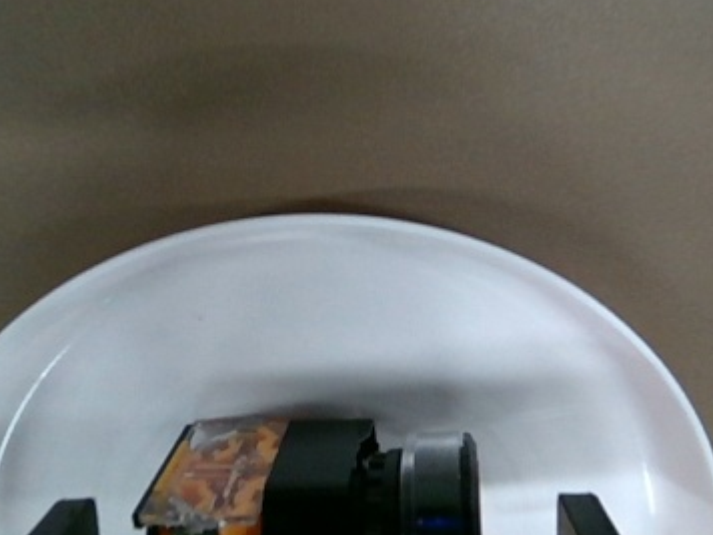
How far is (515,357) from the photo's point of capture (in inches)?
6.75

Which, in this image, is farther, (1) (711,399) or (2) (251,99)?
(1) (711,399)

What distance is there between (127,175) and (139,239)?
0.57 inches

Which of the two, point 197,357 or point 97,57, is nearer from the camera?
point 97,57

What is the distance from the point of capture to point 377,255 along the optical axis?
0.163 m

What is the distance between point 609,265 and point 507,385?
3.5 centimetres

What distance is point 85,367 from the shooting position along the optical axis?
173 mm

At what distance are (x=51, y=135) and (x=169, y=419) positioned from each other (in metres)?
0.068

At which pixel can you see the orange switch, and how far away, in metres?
[315,525], 0.152 metres

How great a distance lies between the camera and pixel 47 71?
0.154m

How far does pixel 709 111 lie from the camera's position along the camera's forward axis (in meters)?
0.159

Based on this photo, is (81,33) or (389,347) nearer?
(81,33)

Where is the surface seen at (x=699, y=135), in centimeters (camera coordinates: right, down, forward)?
(7.3, -2.8, 16.1)

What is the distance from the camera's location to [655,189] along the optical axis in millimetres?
165

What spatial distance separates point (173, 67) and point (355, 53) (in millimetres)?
37

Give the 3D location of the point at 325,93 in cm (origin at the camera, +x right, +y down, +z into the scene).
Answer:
(-0.6, -3.6, 15.7)

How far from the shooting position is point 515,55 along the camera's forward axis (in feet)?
0.506

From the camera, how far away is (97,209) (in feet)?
0.543
